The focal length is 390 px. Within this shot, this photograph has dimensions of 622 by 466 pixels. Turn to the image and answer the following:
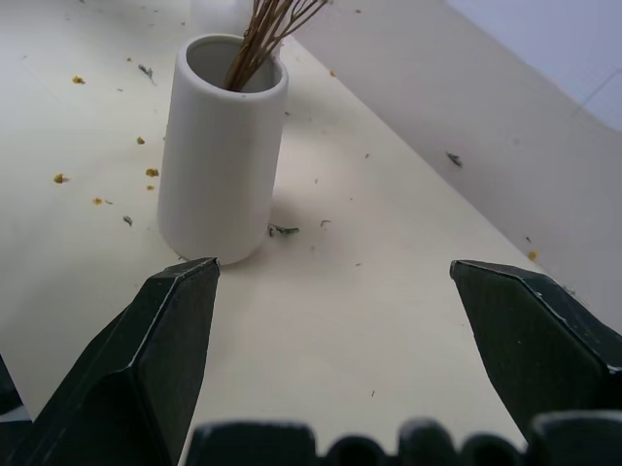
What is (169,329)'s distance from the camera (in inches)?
2.71

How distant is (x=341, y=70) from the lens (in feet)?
1.636

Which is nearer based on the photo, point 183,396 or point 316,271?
point 183,396

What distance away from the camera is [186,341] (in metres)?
0.076

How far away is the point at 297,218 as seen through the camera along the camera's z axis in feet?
1.091

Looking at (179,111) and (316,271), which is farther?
(316,271)

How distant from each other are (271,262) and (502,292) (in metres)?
0.229

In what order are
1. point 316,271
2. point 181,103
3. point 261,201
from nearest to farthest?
point 181,103, point 261,201, point 316,271

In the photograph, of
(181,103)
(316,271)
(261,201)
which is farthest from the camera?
(316,271)

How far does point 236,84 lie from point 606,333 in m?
0.200

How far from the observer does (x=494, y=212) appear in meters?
0.425

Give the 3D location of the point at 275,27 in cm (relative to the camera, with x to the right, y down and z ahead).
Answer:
(-1.7, -10.5, 19.8)

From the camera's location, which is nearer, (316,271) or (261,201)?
(261,201)

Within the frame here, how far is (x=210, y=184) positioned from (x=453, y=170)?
325 millimetres

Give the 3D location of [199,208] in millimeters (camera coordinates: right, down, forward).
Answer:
(-65, -13, 231)

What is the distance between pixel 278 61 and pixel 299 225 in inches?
5.93

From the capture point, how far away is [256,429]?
51 millimetres

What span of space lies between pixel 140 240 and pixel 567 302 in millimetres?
266

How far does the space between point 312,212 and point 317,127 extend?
0.121 m

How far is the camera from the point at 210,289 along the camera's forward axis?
96 millimetres

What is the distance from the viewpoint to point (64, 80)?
1.119ft

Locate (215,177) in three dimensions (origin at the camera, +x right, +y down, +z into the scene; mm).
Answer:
(-51, -29, 212)

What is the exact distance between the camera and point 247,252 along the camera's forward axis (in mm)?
276
